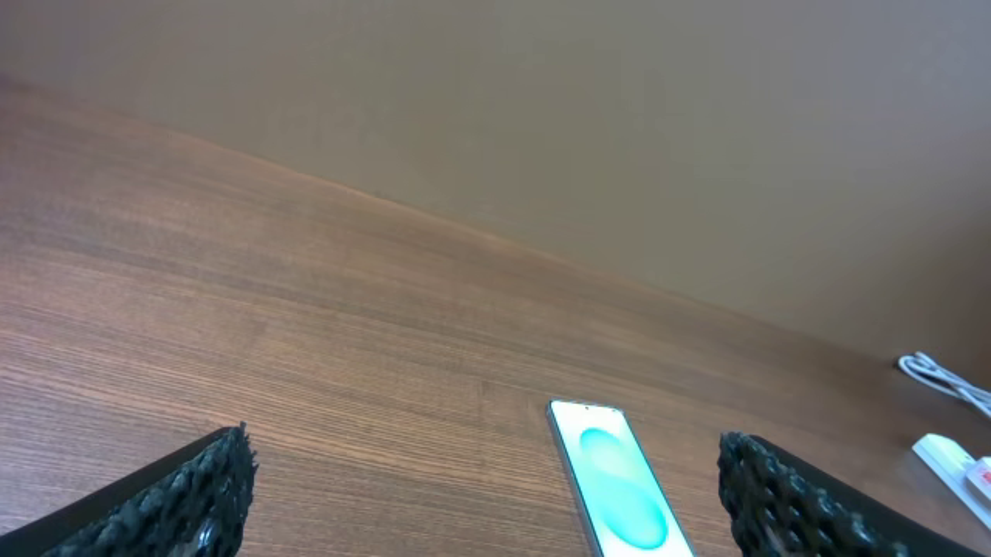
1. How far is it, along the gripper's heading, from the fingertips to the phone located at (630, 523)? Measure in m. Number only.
0.151
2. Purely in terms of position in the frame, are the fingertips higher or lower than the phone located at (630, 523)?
higher
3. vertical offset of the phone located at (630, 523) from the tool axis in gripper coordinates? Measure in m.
0.212 down
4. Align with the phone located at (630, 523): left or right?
right
